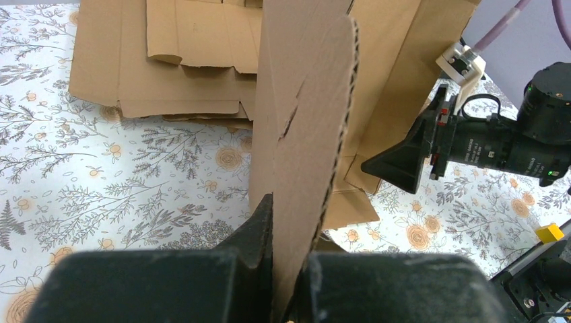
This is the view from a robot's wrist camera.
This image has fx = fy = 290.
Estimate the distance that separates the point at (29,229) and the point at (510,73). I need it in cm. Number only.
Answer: 99.8
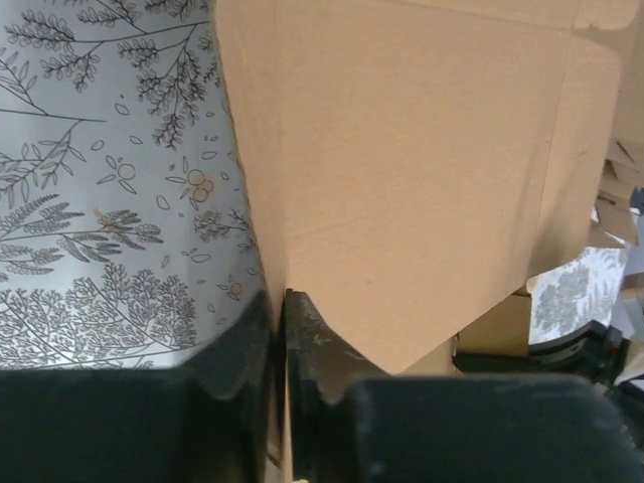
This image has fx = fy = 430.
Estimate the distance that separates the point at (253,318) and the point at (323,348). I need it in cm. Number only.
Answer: 2.6
